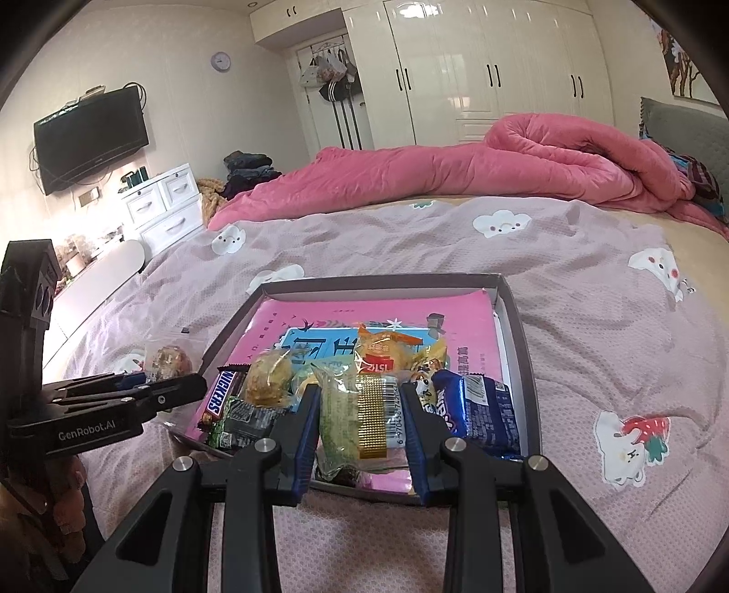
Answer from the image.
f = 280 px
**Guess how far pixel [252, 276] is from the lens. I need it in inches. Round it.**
Approximately 17 inches

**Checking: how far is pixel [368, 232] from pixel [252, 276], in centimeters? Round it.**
Approximately 21 centimeters

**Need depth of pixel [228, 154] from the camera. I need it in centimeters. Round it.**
Approximately 190 centimeters

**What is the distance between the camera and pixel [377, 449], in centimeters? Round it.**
Approximately 9 centimeters

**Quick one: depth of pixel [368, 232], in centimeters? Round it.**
Approximately 47 centimeters

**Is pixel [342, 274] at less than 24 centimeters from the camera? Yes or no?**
No

